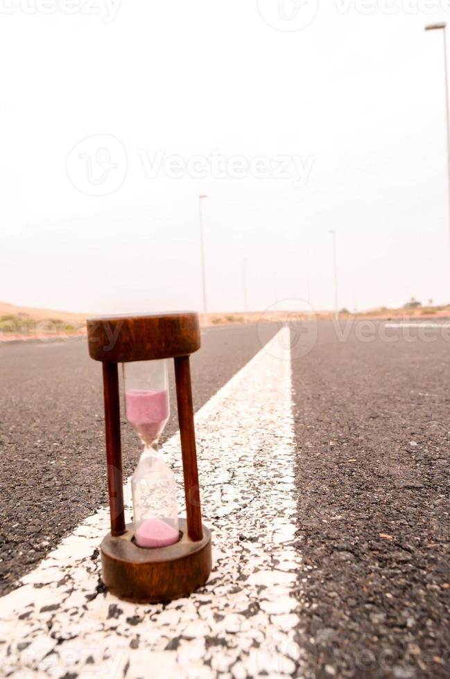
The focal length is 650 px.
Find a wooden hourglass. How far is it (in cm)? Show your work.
Location: (193, 535)
Endpoints: (141, 316), (158, 599)
Span in the image = √((158 − 141)² + (599 − 316)²) = 284 px
Actual span ≈ 13.2 cm
Depth = focal length × actual span ÷ span in the image = 650 × 13.2 ÷ 284 = 30.2 cm
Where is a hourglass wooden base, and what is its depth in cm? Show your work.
Location: (154, 567)
Endpoints: (102, 570), (210, 563)
Span in the image = √((210 − 102)² + (570 − 563)²) = 108 px
Actual span ≈ 4.9 cm
Depth = focal length × actual span ÷ span in the image = 650 × 4.9 ÷ 108 = 29.5 cm
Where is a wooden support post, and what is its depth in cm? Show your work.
Location: (188, 447)
Endpoints: (181, 356), (196, 540)
Span in the image = √((196 − 181)² + (540 − 356)²) = 185 px
Actual span ≈ 9.0 cm
Depth = focal length × actual span ÷ span in the image = 650 × 9.0 ÷ 185 = 31.6 cm
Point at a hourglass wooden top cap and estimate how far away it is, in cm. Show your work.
Location: (143, 337)
Endpoints: (87, 341), (198, 332)
Span in the image = √((198 − 87)² + (341 − 332)²) = 111 px
Actual span ≈ 5.1 cm
Depth = focal length × actual span ÷ span in the image = 650 × 5.1 ÷ 111 = 29.9 cm
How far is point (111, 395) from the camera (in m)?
0.323
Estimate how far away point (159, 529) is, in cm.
31.6
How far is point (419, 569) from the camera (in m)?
0.302
